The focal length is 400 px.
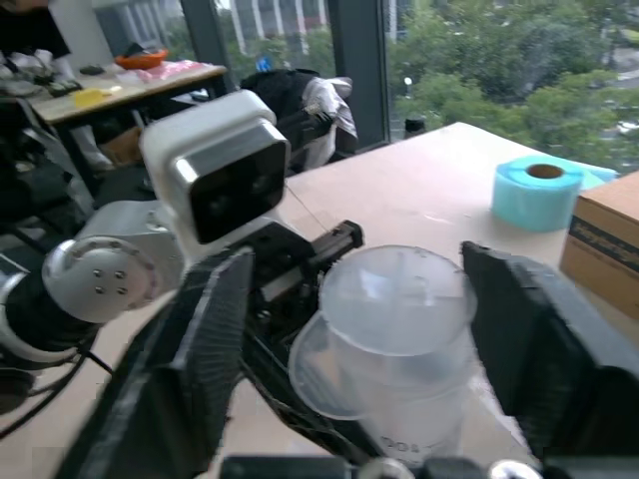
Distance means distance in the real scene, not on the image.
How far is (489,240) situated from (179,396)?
0.429m

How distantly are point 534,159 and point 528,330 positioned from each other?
1.541 feet

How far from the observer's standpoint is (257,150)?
134 mm

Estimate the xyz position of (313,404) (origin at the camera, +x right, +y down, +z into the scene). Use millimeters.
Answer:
(-1, 45, 109)

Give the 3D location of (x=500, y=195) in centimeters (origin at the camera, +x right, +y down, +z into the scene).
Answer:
(21.7, -5.3, 46.1)

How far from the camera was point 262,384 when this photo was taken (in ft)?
0.447

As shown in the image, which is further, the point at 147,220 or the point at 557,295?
the point at 147,220

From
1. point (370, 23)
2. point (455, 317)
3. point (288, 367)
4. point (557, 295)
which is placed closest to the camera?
point (557, 295)

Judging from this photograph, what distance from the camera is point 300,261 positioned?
0.156m

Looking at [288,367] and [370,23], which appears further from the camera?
[370,23]

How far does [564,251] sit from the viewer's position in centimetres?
38.0

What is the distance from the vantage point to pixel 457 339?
94mm

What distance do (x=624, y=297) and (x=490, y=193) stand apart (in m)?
0.217

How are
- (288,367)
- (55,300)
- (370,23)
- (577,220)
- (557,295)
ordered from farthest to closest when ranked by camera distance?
(370,23), (577,220), (55,300), (288,367), (557,295)

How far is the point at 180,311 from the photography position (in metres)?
0.070

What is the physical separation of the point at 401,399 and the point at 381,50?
4.760 feet

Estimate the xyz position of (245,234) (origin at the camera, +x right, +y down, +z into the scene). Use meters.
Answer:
(-0.029, -0.002, 0.165)

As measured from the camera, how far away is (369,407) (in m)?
0.105

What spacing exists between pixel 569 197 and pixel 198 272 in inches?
17.73

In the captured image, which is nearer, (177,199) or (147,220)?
(177,199)

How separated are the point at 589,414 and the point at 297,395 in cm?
8.1

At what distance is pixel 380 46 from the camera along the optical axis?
1350 mm

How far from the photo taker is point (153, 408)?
0.060 meters
